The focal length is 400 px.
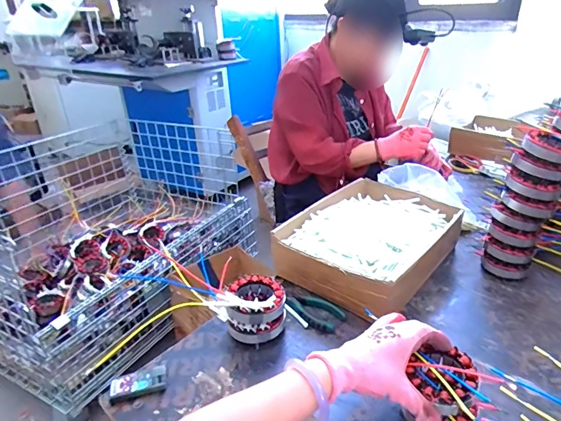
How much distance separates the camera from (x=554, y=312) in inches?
24.38

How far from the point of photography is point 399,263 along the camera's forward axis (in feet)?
2.12

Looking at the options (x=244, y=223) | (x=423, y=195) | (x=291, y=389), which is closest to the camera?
(x=291, y=389)

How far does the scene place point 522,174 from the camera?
24.86 inches

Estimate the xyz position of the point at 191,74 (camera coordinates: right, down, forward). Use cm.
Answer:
(-39.1, -60.4, 183.4)

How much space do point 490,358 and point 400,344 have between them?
0.21 meters

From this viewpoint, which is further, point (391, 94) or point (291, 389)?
point (391, 94)

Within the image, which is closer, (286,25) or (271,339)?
(271,339)

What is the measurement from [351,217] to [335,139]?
1.238ft

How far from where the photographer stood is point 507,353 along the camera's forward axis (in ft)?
1.82

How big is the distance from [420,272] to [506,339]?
0.522ft

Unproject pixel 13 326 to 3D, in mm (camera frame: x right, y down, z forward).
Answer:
(-704, 309, 1143)

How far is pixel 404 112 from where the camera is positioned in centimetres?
197.4

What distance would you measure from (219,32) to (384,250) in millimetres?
1633

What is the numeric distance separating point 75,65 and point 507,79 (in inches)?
75.66

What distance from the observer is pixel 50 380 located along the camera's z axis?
1.06m

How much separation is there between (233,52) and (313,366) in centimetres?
175.7

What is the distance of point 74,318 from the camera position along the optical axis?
3.377 feet

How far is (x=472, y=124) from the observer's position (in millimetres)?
1318

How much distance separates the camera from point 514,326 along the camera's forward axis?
0.60m

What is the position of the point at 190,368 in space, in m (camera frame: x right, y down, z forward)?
(-0.122, 0.217, 0.568)

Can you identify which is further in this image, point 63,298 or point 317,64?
point 63,298

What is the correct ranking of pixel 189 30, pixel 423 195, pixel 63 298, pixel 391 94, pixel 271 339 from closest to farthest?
pixel 271 339
pixel 423 195
pixel 63 298
pixel 189 30
pixel 391 94
